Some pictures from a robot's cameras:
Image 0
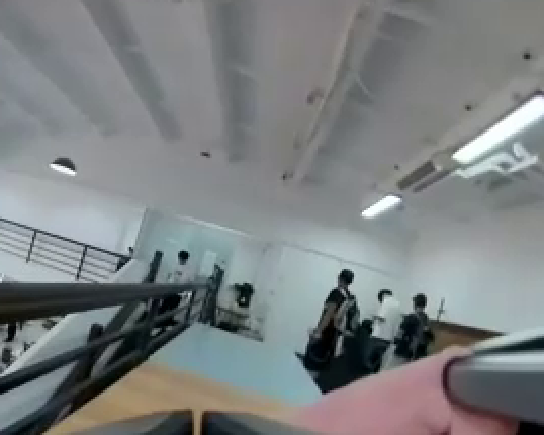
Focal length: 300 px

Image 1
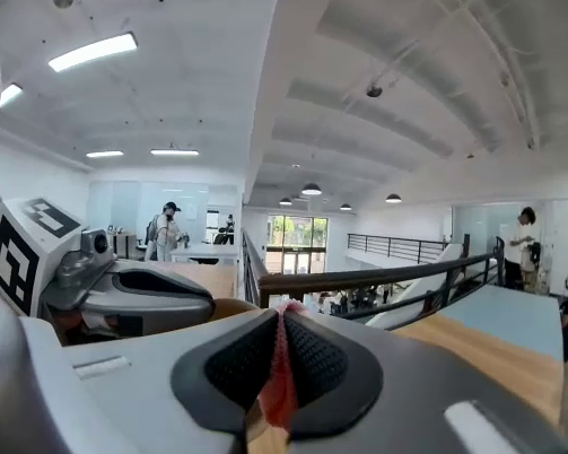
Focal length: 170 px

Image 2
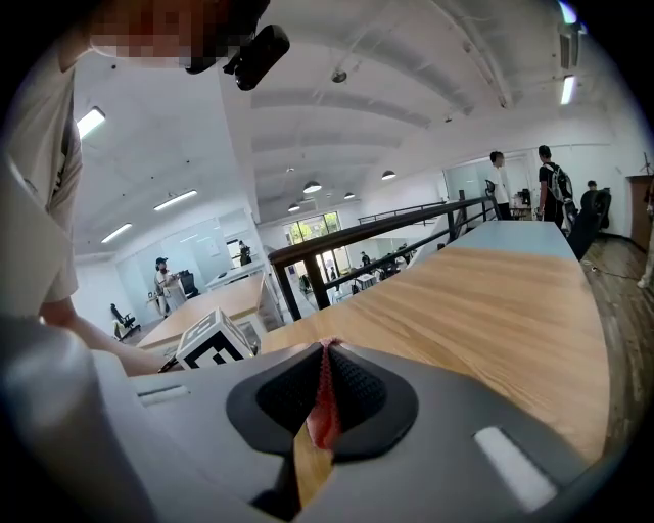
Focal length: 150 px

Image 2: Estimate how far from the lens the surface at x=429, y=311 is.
The camera is 0.41 m from the surface at x=429, y=311.
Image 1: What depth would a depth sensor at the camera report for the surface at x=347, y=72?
I'd estimate 2.17 m.
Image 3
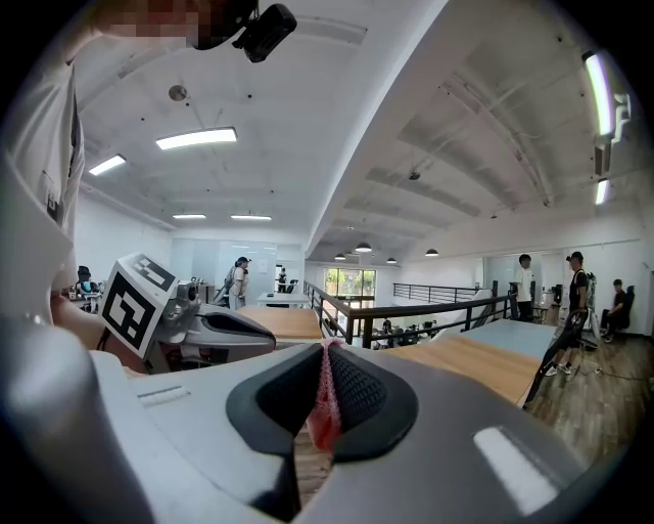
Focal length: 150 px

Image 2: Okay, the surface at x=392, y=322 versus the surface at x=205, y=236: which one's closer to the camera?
Going with the surface at x=392, y=322.
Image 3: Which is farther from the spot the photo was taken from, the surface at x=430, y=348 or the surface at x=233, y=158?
The farther one is the surface at x=233, y=158.
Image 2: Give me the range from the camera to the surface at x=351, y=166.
The surface at x=351, y=166 sits about 6.45 m away.
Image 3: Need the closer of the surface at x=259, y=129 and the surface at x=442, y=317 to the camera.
Going with the surface at x=259, y=129.
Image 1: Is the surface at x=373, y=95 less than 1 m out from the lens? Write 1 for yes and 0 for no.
0
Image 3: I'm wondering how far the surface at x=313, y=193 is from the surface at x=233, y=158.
About 2.50 m.
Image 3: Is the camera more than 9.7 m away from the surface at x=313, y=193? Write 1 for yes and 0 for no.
0
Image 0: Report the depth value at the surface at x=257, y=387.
It's 1.23 m away.
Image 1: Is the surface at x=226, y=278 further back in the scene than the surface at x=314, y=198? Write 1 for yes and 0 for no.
0
